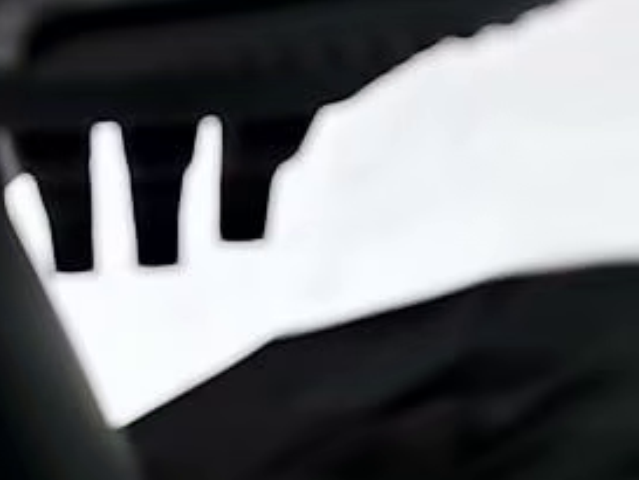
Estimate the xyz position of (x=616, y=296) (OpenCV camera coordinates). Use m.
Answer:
(0.112, 0.022, 0.313)

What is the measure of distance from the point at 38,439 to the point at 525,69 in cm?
51.1

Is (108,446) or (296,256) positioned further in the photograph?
(296,256)

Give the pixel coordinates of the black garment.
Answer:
[462, 476]

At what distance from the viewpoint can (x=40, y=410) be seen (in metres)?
0.06

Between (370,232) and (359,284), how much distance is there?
0.162 ft

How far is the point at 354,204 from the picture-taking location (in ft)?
1.62

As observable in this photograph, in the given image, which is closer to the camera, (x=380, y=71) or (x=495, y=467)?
(x=380, y=71)

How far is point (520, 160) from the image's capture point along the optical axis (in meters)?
0.43

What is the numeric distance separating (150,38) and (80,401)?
0.04 m

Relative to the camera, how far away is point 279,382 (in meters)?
0.38

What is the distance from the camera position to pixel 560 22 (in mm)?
556

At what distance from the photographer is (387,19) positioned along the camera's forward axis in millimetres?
76

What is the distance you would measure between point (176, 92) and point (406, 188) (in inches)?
15.76

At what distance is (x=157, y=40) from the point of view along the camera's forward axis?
0.235ft

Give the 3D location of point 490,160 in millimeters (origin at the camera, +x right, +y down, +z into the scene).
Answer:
(96, -47, 450)

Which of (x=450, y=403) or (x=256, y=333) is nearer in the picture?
(x=450, y=403)

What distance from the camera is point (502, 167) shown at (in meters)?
0.44
